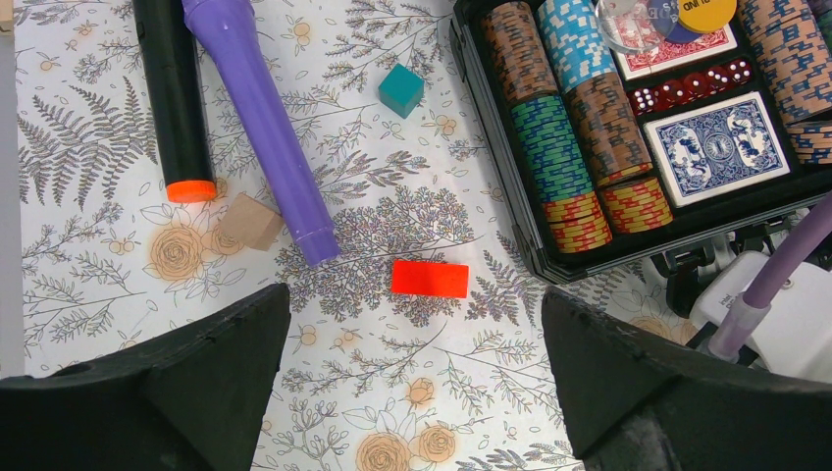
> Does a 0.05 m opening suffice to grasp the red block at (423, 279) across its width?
yep
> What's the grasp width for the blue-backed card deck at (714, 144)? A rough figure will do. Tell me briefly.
It's about 0.09 m across.
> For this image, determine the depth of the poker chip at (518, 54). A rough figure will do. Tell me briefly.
About 0.30 m from the camera.
